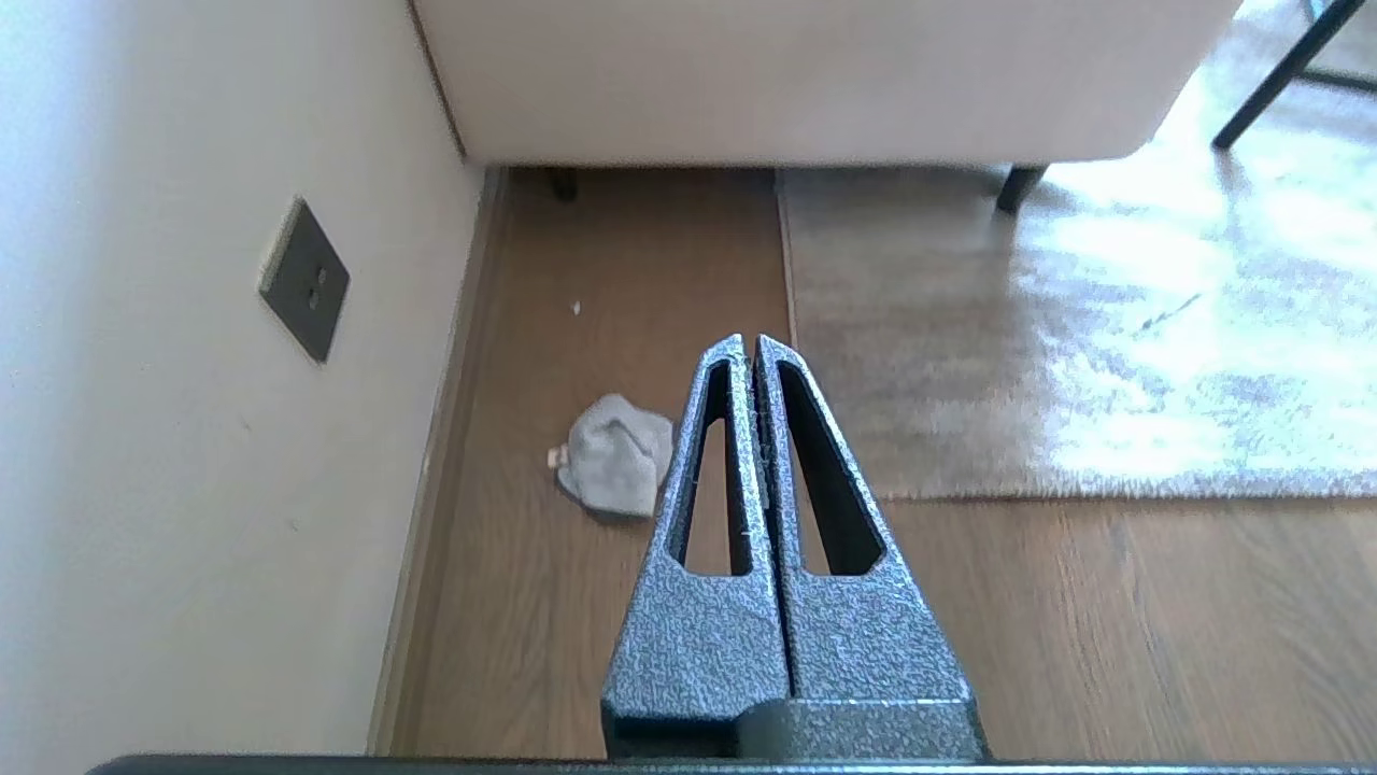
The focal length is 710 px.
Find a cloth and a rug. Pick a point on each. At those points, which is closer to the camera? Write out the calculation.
Cloth: pixel (614, 462), depth ~ 75.9 cm
Rug: pixel (1075, 354), depth ~ 88.1 cm
Comparison: 75.9 < 88.1
Answer: cloth
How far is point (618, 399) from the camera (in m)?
0.789
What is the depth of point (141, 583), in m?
0.338
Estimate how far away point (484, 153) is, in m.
0.834
